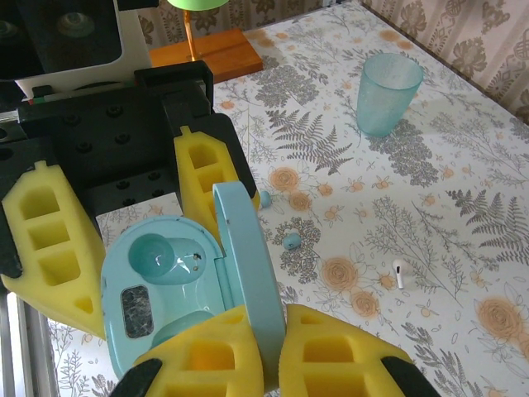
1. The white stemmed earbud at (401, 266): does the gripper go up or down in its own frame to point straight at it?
down
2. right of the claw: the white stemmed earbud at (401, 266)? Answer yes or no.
yes
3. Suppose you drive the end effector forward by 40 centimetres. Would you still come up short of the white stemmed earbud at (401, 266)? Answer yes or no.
no
